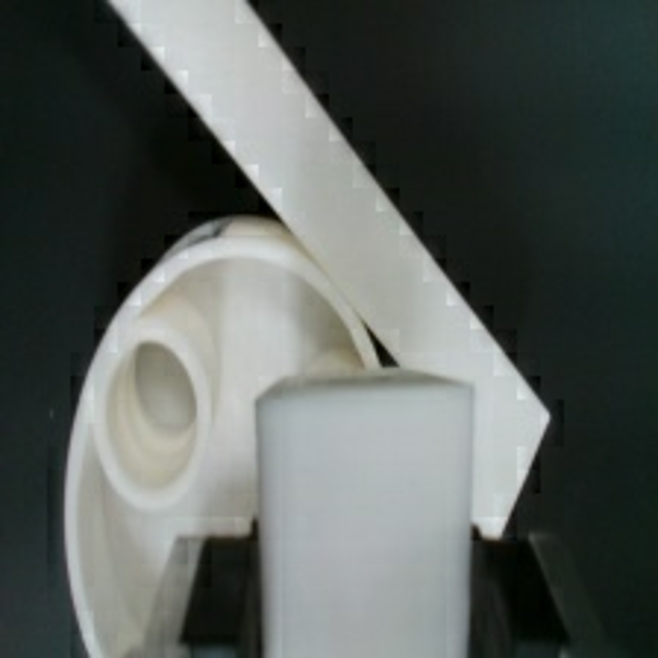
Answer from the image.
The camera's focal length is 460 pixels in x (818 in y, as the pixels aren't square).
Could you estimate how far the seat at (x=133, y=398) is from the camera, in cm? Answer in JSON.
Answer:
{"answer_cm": 14.6}
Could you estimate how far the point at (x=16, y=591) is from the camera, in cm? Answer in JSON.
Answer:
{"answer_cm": 16.6}
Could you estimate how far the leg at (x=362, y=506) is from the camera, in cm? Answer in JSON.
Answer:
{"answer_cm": 7.7}
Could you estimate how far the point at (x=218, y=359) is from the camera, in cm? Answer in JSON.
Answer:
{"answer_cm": 15.3}
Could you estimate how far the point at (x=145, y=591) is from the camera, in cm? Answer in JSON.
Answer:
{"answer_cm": 16.0}
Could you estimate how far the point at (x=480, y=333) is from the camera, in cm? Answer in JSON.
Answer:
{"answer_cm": 14.4}
